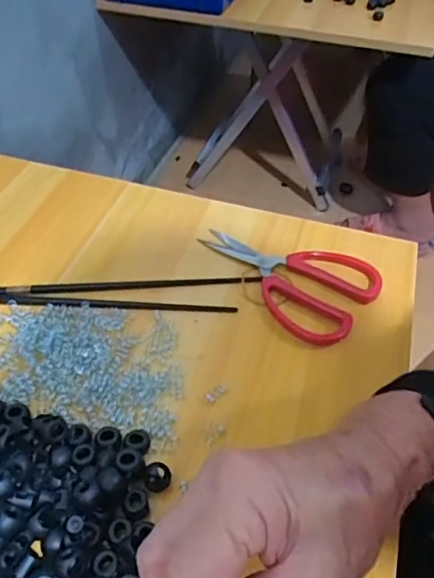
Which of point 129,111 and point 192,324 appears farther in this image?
point 129,111

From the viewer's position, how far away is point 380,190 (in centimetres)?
142.6

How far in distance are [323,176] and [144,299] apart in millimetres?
977

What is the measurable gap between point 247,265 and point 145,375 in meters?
0.146

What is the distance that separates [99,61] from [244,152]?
0.609 m

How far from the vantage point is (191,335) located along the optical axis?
42.2 cm

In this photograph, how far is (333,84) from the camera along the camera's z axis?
128.5 centimetres

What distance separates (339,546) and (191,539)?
62 millimetres

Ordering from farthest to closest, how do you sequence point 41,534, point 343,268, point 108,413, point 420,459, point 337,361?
point 343,268, point 337,361, point 108,413, point 41,534, point 420,459

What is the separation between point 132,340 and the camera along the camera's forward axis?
16.17 inches

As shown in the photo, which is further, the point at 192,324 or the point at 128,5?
the point at 128,5

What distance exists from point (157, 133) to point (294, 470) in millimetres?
1291

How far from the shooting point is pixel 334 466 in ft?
0.783

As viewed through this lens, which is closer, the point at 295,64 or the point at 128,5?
the point at 128,5

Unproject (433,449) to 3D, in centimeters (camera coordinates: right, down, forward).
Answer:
(10.7, 7.9, 26.0)

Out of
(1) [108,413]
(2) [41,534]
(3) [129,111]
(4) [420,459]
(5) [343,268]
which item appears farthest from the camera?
(3) [129,111]

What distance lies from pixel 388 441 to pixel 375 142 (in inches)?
40.45

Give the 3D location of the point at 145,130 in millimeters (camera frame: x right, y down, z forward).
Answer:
(-186, -409, 1341)

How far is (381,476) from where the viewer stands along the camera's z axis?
0.786ft

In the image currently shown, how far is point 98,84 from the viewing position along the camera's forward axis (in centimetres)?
104.7

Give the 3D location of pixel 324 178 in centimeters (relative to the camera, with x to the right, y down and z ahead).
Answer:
(27.0, -27.8, 131.4)

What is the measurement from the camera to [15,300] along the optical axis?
43.2 cm

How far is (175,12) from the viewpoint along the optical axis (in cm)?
90.6
